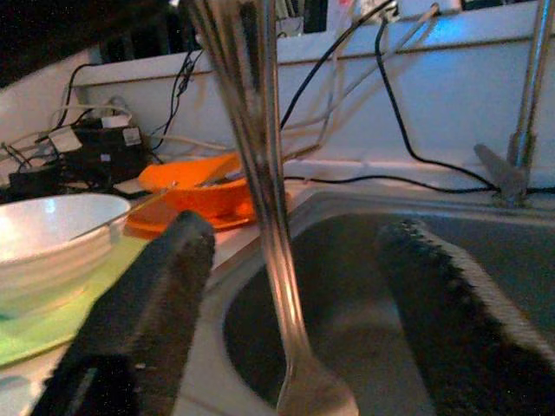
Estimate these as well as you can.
How far is point [172, 177] from me, looking through this camera?
534 millimetres
Quick one: depth of the hanging utensil at [261, 173]?
91 millimetres
What's the z-distance of point [4, 186] from the camera?
555 millimetres
Which one is closer up, point [394, 51] or point [31, 263]?
point [31, 263]
Find the distance between point [218, 388] and the camera.
201 millimetres
